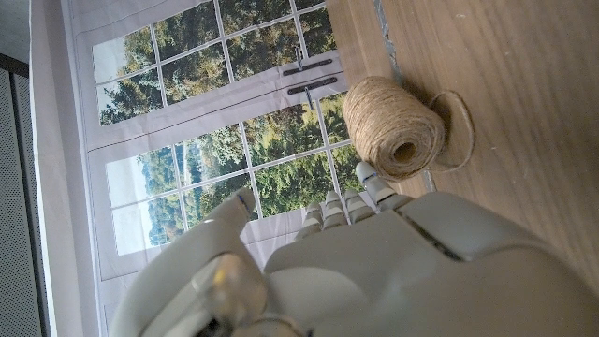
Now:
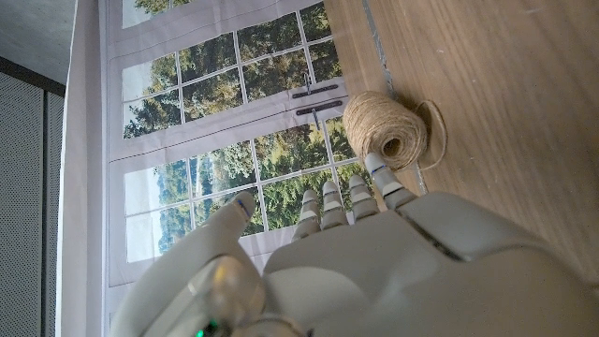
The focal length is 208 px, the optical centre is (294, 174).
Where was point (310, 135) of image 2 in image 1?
[303, 116]
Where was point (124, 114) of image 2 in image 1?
[98, 98]
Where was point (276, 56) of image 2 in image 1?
[263, 28]
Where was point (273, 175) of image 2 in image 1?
[266, 160]
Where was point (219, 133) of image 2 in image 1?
[205, 116]
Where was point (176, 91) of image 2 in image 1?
[154, 70]
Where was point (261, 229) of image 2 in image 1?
[255, 217]
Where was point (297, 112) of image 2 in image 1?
[288, 91]
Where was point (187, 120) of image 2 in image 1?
[169, 103]
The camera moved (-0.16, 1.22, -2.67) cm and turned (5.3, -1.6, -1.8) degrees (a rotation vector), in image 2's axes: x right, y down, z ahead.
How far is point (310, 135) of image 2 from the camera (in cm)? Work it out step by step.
In image 1: (303, 116)
Lens distortion: small
Without the rotation = (303, 116) rotated by (-5.3, 1.6, 1.8) degrees = (310, 137)
Parallax in y = 137 - 135 = 2 px, too small to triangulate
Depth by eye ≈ 55.5 cm
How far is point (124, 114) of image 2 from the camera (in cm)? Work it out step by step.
In image 1: (98, 98)
Lens distortion: small, but non-square pixels can throw off triangulation
Depth by eye ≈ 66.0 cm
